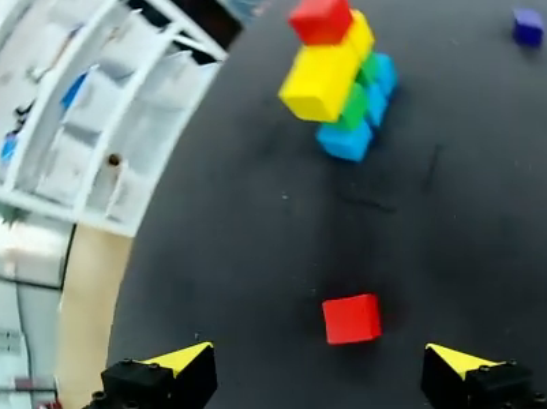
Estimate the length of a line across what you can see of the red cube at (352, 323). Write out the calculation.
Physical size: about 2.9 cm
Endpoints: (348, 298), (355, 341)
Size in pixels = sqrt((355 - 348)^2 + (341 - 298)^2) = 44 px
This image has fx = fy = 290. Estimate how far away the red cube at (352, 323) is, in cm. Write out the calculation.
Depth = focal length * physical size / size in pixels = 290 * 2.9 / 44 = 19.1 cm
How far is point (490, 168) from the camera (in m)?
0.187
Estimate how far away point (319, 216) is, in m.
0.241
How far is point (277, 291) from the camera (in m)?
0.243
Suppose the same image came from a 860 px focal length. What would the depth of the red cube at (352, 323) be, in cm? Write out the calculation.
Depth = focal length * physical size / size in pixels = 860 * 2.9 / 44 = 56.7 cm
